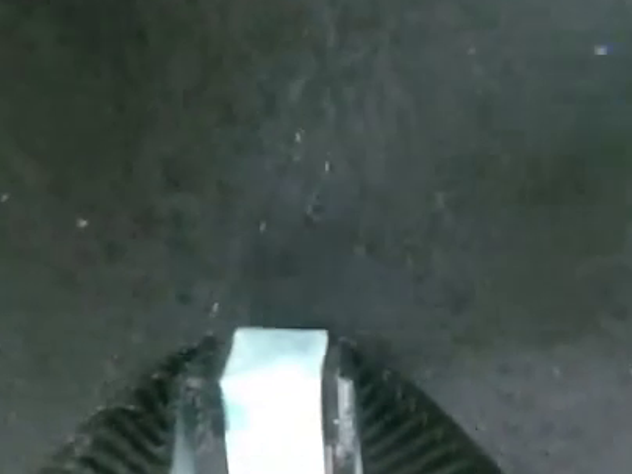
(1) Would the spot at pixel <388, 423> be farther from the viewpoint than the spot at pixel <91, 387>?
Solution: no
(2) I'm wondering how far the spot at pixel <607, 244> is from the spot at pixel <91, 387>. Answer in inches.
Solution: roughly 3.9 in
(3) How far away from the viewer does the spot at pixel <233, 385> sit? Answer in inches.
Solution: roughly 4.4 in
(4) Is the separation between the spot at pixel <607, 244> and the camera under 3 in?
Solution: no
